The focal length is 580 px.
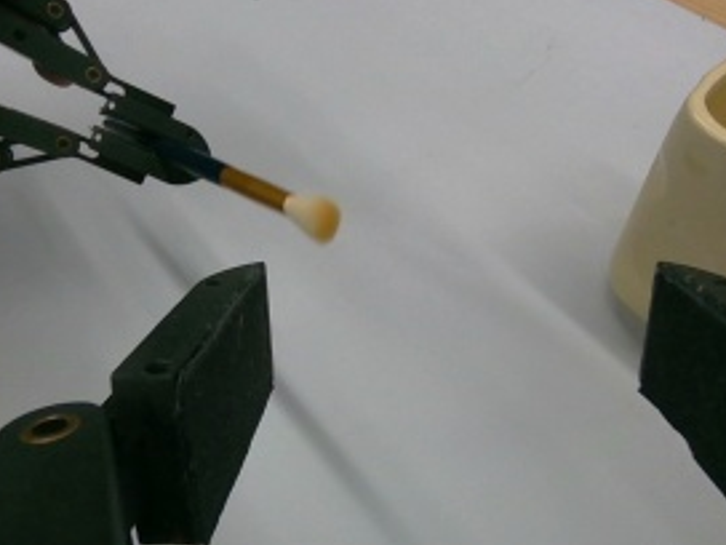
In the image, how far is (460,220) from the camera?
291mm

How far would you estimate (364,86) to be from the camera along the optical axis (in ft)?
1.158

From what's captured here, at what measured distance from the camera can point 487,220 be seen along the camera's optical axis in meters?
0.289

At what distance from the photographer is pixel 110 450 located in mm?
64

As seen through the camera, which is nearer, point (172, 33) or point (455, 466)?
point (455, 466)

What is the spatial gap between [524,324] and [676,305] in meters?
0.171

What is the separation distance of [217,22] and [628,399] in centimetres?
34.9

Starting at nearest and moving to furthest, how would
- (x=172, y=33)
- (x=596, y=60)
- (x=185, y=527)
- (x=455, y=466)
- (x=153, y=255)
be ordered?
(x=185, y=527) → (x=455, y=466) → (x=153, y=255) → (x=596, y=60) → (x=172, y=33)

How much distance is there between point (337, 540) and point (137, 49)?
0.332 m

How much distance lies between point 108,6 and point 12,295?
238mm

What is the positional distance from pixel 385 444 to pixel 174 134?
0.143 metres

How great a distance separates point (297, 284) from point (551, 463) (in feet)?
0.450

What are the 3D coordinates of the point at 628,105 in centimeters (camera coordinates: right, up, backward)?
(15.5, 9.7, -32.4)

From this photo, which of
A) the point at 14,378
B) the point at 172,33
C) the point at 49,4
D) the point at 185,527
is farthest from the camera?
the point at 172,33

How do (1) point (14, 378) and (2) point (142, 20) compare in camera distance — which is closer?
(1) point (14, 378)

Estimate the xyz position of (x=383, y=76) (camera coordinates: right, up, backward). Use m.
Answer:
(0.013, 0.121, -0.357)

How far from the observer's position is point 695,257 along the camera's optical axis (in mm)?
196

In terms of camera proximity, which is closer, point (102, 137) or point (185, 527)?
point (185, 527)

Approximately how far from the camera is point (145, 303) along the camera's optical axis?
0.281m

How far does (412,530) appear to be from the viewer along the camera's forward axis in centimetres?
21.6

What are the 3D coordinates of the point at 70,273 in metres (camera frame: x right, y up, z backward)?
(-0.142, -0.001, -0.295)

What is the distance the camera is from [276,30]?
0.391 meters

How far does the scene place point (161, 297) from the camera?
0.926 feet
